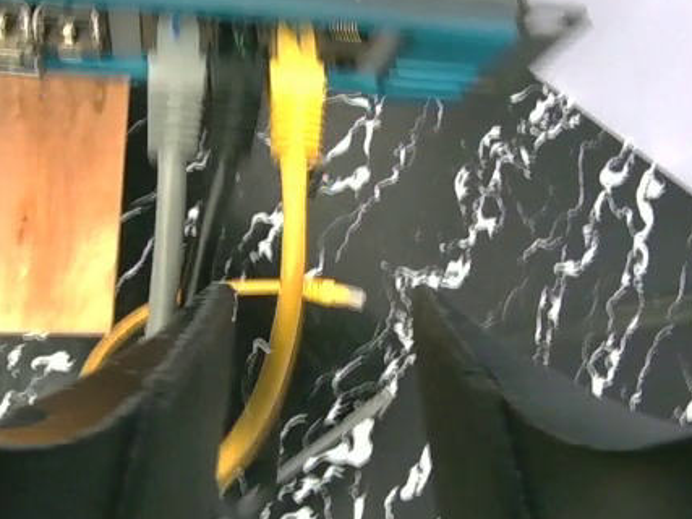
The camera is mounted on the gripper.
Q1. How far away does the surface at x=360, y=180 sit from the point where this was shot?
A1. About 496 mm.

Q2. Range to the surface at x=213, y=90?
A2. About 145 mm.

Q3. How far is the surface at x=449, y=362 from me, looking through this camera?
A3. About 104 mm.

Q4. What is the depth value of the surface at x=190, y=417?
A4. About 101 mm.

Q5. Find the depth of the surface at x=208, y=347.
A5. About 115 mm.

Q6. Please determine how far apart the surface at x=478, y=354 and the surface at x=213, y=90 are.
A6. About 87 mm.

Q7. Next, the distance between the surface at x=360, y=180 and the surface at x=449, y=362.
A7. About 400 mm.

Q8. Compute the norm of the vector from the surface at x=190, y=417 to the surface at x=39, y=174.
A8. About 365 mm.

